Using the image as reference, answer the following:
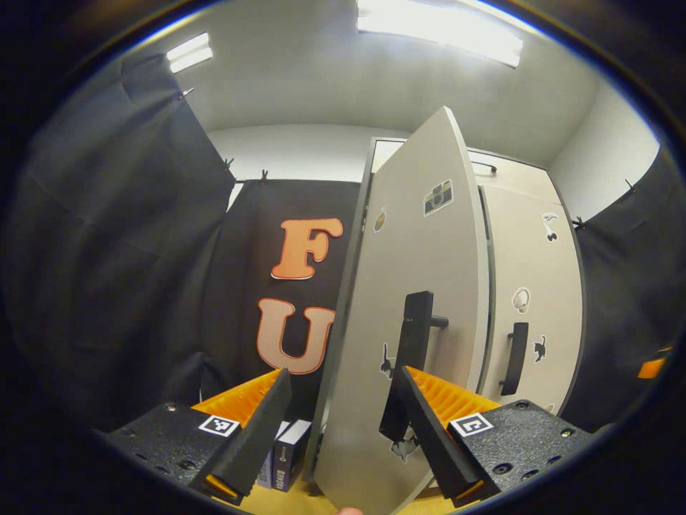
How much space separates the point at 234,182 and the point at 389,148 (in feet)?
2.885

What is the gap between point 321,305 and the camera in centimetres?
85.1

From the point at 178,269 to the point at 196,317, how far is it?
235mm

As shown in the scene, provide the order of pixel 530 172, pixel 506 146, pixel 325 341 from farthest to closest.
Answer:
pixel 506 146, pixel 325 341, pixel 530 172

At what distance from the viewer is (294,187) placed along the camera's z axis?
3.449 ft

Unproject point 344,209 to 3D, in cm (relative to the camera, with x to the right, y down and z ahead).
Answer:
(0.4, -23.7, 96.8)

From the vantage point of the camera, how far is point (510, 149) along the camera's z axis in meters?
1.331

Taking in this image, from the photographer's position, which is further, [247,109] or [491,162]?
[247,109]

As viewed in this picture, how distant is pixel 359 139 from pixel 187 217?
1268 mm

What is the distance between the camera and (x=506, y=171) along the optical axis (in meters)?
0.452

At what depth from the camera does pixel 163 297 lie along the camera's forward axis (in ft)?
1.864

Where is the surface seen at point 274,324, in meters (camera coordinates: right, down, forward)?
(-0.271, 0.299, 0.839)

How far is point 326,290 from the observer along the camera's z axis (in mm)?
866

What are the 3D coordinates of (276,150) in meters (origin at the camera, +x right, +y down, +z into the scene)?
(-0.482, -0.866, 1.419)

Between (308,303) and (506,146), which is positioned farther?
(506,146)

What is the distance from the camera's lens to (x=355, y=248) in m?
0.414

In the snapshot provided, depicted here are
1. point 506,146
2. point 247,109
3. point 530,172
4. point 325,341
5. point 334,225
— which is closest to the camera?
point 530,172

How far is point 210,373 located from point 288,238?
2.445ft

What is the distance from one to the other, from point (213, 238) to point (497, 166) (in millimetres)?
1096

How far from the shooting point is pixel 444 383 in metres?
0.101

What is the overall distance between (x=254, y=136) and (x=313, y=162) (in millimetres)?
718

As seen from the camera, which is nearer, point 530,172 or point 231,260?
point 530,172

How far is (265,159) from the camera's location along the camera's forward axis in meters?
1.391
